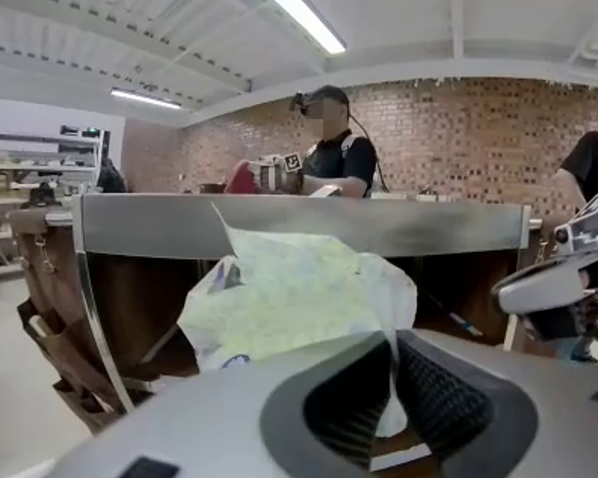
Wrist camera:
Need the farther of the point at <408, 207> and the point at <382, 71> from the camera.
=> the point at <382, 71>
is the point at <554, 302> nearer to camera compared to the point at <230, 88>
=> yep
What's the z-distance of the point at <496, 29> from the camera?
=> 3.3 ft
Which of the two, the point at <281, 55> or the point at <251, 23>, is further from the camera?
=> the point at <281, 55>
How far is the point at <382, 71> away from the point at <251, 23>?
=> 4.8 ft
